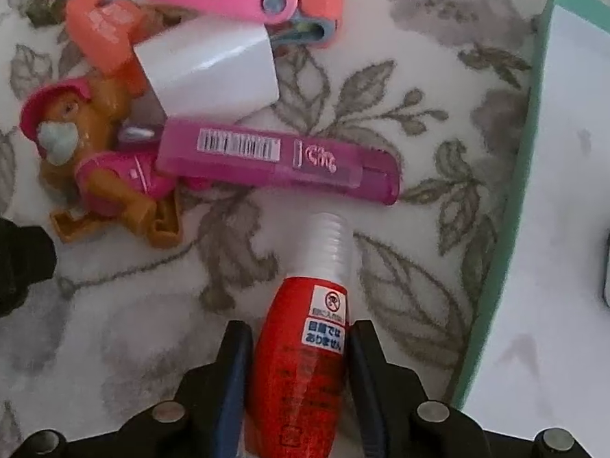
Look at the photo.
**Question:** If the coral clip and the white block at 212,75 were packed in a box in reverse order from how the photo shows them, which side would the white block at 212,75 be on, right or left?
**Answer:** left

**Question:** If the image is cropped to the columns between its left edge and the coral clip's center, is the magenta tube's center inside the crop?
**Answer:** no

**Question:** If a laser pointer's dot moved from the magenta tube to the pink-suited toy dog on a screen displaying this picture, would it travel right or left?
**Answer:** left

**Question:** In a nearest-first ordering of the red glue bottle at 298,380 and the coral clip by distance from the camera, would placing the coral clip second be wrong or correct?
**Answer:** correct

**Question:** Hit the pink-suited toy dog from its left side, as seen in the image: would it move toward the picture's middle?
**Answer:** yes

**Question:** Which has less clearance from the photo's top edge, the red glue bottle at 298,380 or the pink-suited toy dog?
**Answer:** the pink-suited toy dog

